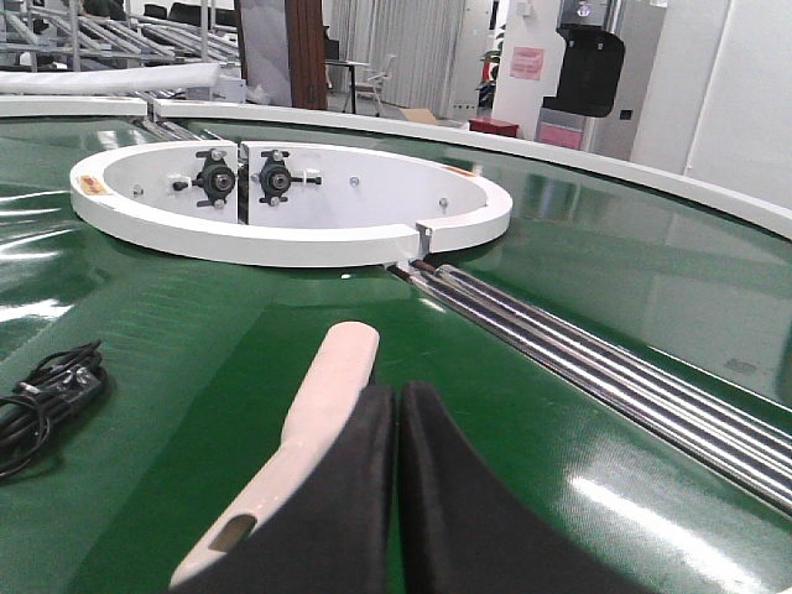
### camera to the broom seen at (328, 385) distance pls
In mm, please. Answer in JSON.
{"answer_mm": 358}

### Horizontal alignment with the broom seen at (328, 385) requires moving which way, left or right? Answer in JSON.
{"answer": "left"}

